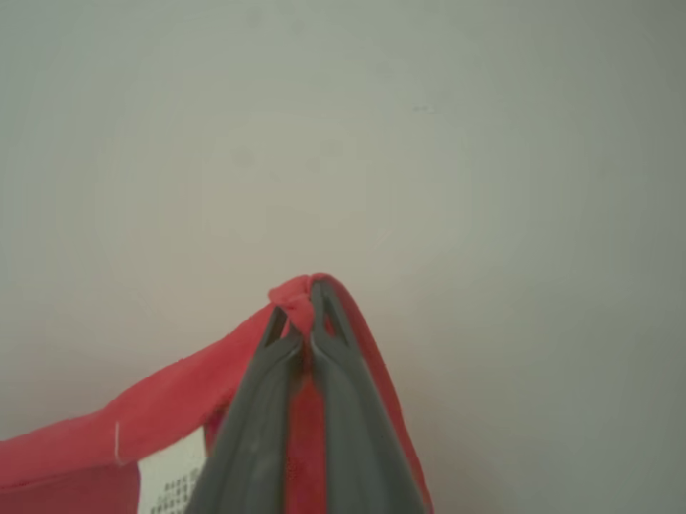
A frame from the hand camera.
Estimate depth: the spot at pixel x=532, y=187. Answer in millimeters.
245
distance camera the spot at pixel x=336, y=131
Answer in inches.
10.2
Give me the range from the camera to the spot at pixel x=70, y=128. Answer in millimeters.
275
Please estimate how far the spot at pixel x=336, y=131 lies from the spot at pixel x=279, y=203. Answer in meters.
0.068
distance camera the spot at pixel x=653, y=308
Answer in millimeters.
235
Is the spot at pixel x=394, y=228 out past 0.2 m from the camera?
yep
